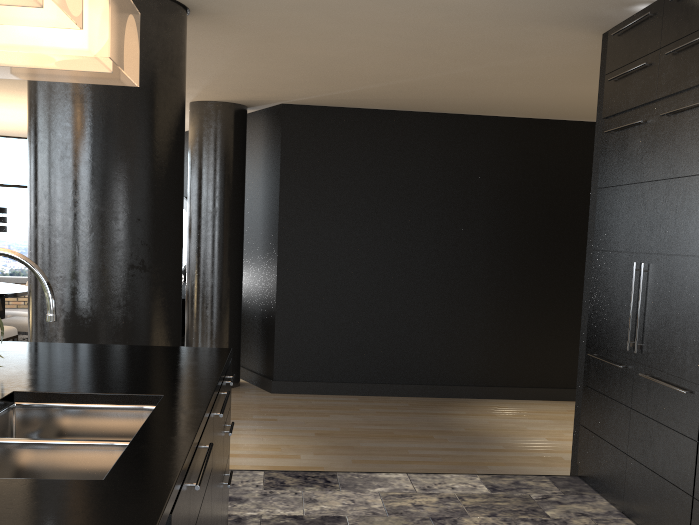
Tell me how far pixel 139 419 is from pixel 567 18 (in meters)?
3.34

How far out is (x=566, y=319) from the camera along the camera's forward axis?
8.66m

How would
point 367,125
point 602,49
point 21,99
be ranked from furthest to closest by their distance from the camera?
point 21,99 → point 367,125 → point 602,49

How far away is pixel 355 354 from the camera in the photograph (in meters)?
8.51

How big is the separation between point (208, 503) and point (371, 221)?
20.0ft

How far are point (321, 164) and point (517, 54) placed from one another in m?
3.02

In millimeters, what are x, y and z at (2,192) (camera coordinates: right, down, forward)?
(-4994, -993, 12957)

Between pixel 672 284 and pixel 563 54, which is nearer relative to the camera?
pixel 672 284

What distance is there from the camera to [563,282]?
8637mm

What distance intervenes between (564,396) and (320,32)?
4.82m

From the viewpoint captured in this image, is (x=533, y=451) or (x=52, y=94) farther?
(x=533, y=451)

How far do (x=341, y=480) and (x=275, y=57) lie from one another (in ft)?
9.91

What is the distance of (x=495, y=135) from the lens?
8.54 meters

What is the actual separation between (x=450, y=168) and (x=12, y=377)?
6.25 m

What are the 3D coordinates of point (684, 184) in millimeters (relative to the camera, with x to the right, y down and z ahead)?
(1461, -338, 3868)

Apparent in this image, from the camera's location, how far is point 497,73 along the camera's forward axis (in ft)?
21.0

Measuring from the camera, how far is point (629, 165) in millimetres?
4503

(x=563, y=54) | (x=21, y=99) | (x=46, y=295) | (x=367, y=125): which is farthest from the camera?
(x=21, y=99)

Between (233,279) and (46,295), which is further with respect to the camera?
(233,279)

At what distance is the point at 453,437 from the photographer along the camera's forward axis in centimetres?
686

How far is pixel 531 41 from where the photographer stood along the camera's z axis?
17.6 ft

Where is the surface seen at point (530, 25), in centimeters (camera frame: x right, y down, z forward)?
(100, -130, 497)

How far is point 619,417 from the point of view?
14.5ft
